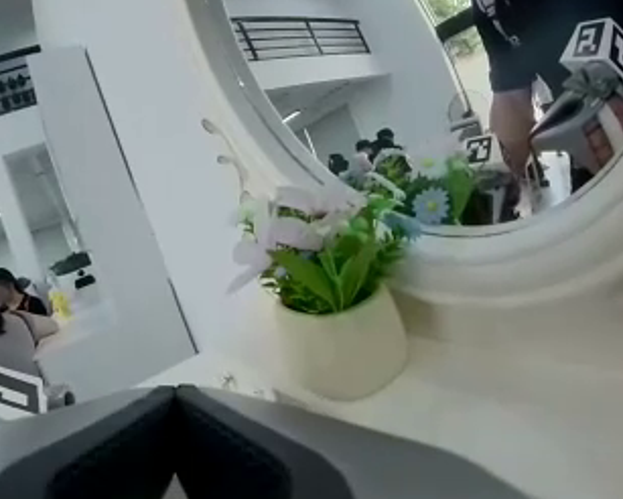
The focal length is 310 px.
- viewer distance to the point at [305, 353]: 280 millimeters
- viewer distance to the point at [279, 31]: 3848 millimeters
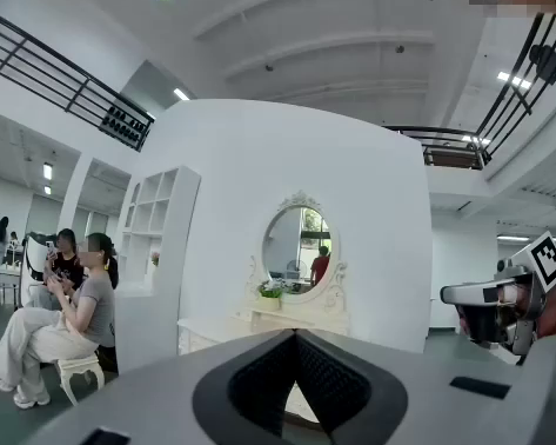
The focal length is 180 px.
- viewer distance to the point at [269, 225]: 1234 millimeters
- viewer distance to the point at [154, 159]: 2472 millimeters
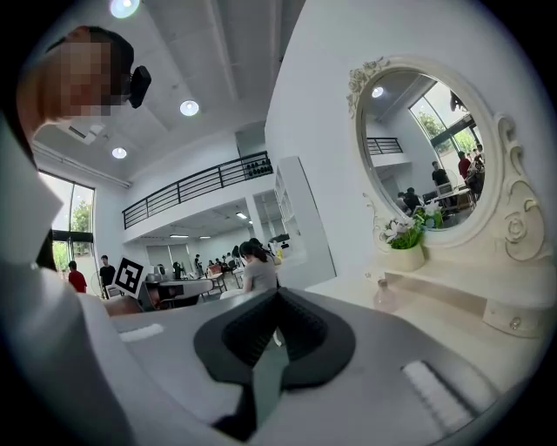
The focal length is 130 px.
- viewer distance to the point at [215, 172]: 3824 millimeters
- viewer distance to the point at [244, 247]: 1308 millimeters
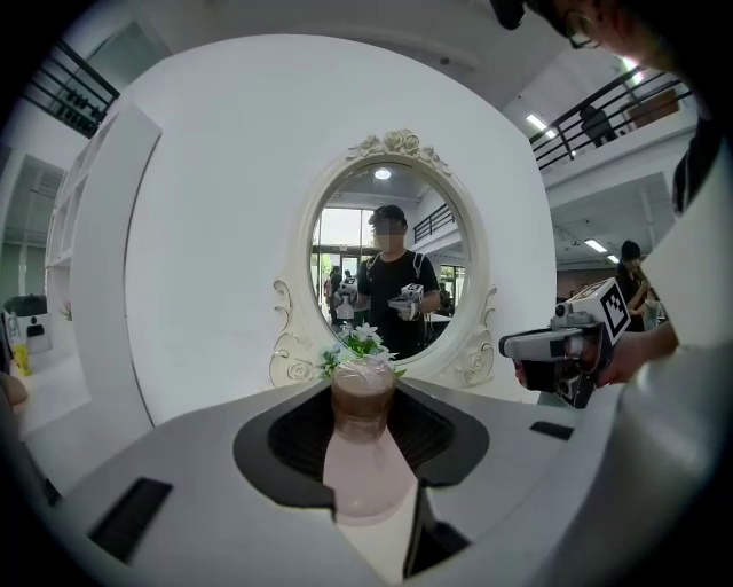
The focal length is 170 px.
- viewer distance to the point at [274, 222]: 389 millimeters
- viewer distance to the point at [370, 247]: 458 millimeters
